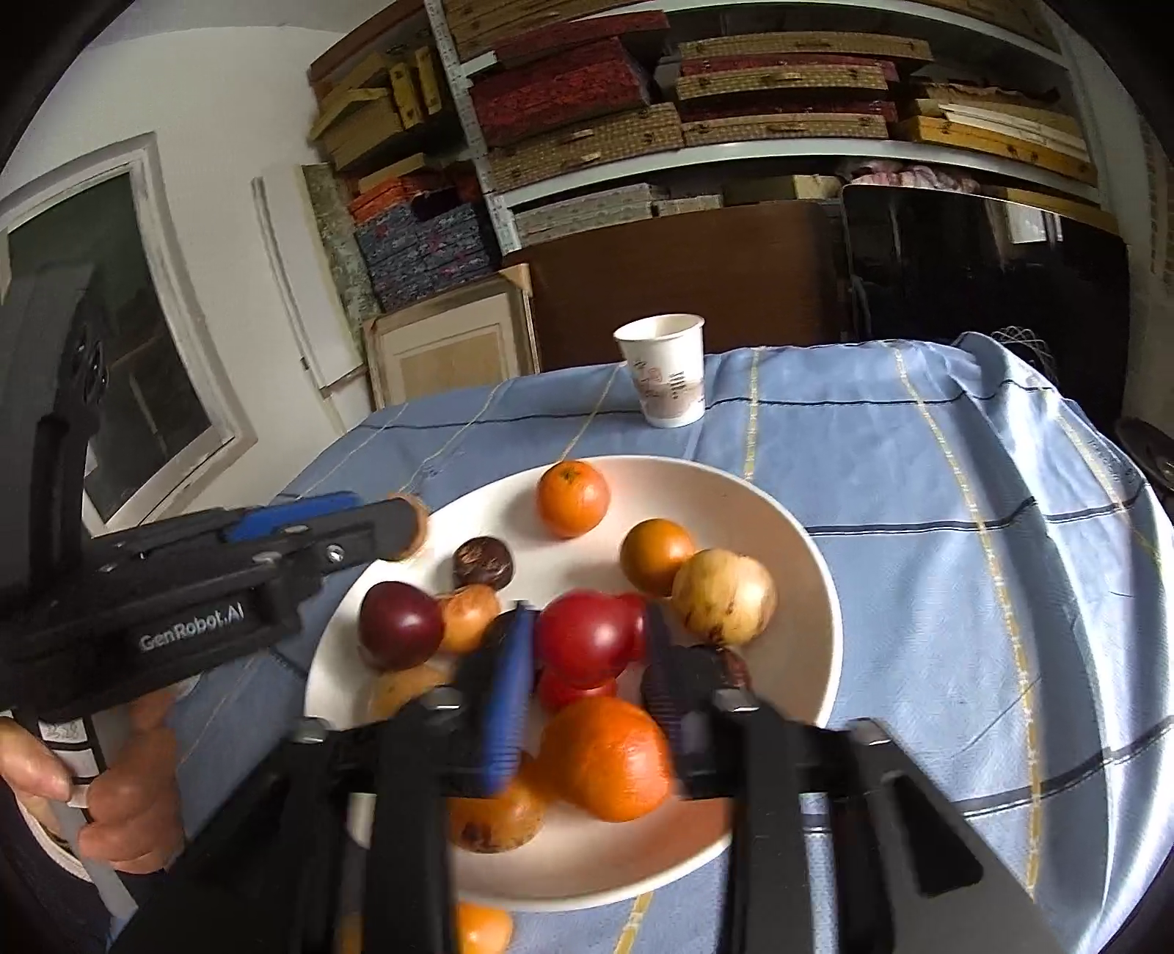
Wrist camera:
To put the paper cup on the opposite side of the dark brown fruit near (483, 558) in the camera's view, should it be moved left or right? Left
If a flashlight at the dark brown fruit near (483, 558) were aimed straight at the paper cup, which way across the photo would its beam point, right or left? Right
If the robot must leave behind whichever item appears nearer the top of the photo, which of the dark brown fruit near (483, 558) or the paper cup does it take? The dark brown fruit
